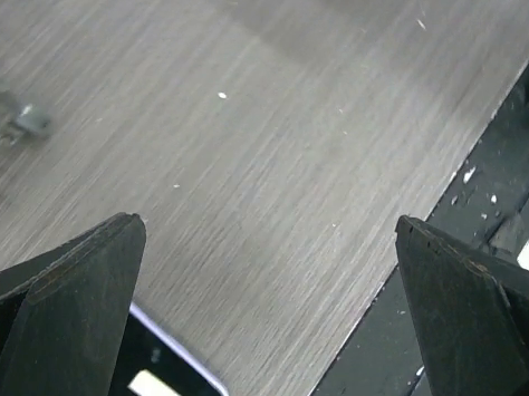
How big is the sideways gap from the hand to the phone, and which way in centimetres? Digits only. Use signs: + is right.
-7.4
